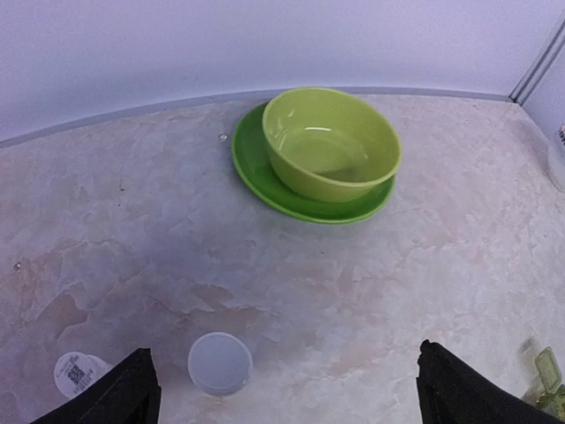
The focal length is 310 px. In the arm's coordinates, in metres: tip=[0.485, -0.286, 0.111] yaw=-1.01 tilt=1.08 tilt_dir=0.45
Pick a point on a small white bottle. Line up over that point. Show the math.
Small white bottle: pixel (75, 373)
Where the gripper would land: (256, 384)
Offset right in the picture ≈ -0.097 m
Offset up in the picture ≈ -0.010 m, ignoring height (the point only appears above the landing spot because of the viewpoint)
Picture right, in the arm's axes = (cos(yaw), sin(yaw)) = (cos(-1.01), sin(-1.01)) = (0.532, -0.847)
Picture up, in the arm's axes = (-sin(yaw), cos(yaw)) = (0.847, 0.532)
Move = offset right × picture right + offset up × picture up = -0.097 × (0.532, -0.847) + (-0.010) × (0.847, 0.532) = (-0.060, 0.077) m
Goal = tip + move = (0.485, -0.286) + (-0.060, 0.077) = (0.425, -0.209) m
Distance to move = √((-0.060)² + 0.077²) = 0.098 m
Already lined up (within 0.02 m)? 0.098 ≥ 0.02, so no
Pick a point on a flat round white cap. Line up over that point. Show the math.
Flat round white cap: pixel (219, 362)
Where the gripper would land: (256, 384)
Offset right in the picture ≈ -0.024 m
Offset up in the picture ≈ 0.005 m
Picture right, in the arm's axes = (cos(yaw), sin(yaw)) = (cos(-1.01), sin(-1.01)) = (0.532, -0.847)
Picture up, in the arm's axes = (-sin(yaw), cos(yaw)) = (0.847, 0.532)
Move = offset right × picture right + offset up × picture up = -0.024 × (0.532, -0.847) + 0.005 × (0.847, 0.532) = (-0.009, 0.023) m
Goal = tip + move = (0.485, -0.286) + (-0.009, 0.023) = (0.476, -0.263) m
Distance to move = √((-0.009)² + 0.023²) = 0.025 m
Already lined up (within 0.02 m)? 0.025 ≥ 0.02, so no
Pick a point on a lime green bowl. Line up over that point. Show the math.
Lime green bowl: pixel (331, 141)
Where the gripper would land: (256, 384)
Offset right in the picture ≈ 0.060 m
Offset up in the picture ≈ 0.199 m
Picture right, in the arm's axes = (cos(yaw), sin(yaw)) = (cos(-1.01), sin(-1.01)) = (0.532, -0.847)
Picture up, in the arm's axes = (-sin(yaw), cos(yaw)) = (0.847, 0.532)
Move = offset right × picture right + offset up × picture up = 0.060 × (0.532, -0.847) + 0.199 × (0.847, 0.532) = (0.200, 0.055) m
Goal = tip + move = (0.485, -0.286) + (0.200, 0.055) = (0.685, -0.231) m
Distance to move = √(0.200² + 0.055²) = 0.207 m
Already lined up (within 0.02 m)? 0.207 ≥ 0.02, so no
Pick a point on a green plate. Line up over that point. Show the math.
Green plate: pixel (256, 172)
Where the gripper would land: (256, 384)
Offset right in the picture ≈ -0.006 m
Offset up in the picture ≈ 0.157 m
Picture right, in the arm's axes = (cos(yaw), sin(yaw)) = (cos(-1.01), sin(-1.01)) = (0.532, -0.847)
Picture up, in the arm's axes = (-sin(yaw), cos(yaw)) = (0.847, 0.532)
Move = offset right × picture right + offset up × picture up = -0.006 × (0.532, -0.847) + 0.157 × (0.847, 0.532) = (0.130, 0.089) m
Goal = tip + move = (0.485, -0.286) + (0.130, 0.089) = (0.615, -0.197) m
Distance to move = √(0.130² + 0.089²) = 0.158 m
Already lined up (within 0.02 m)? 0.158 ≥ 0.02, so no
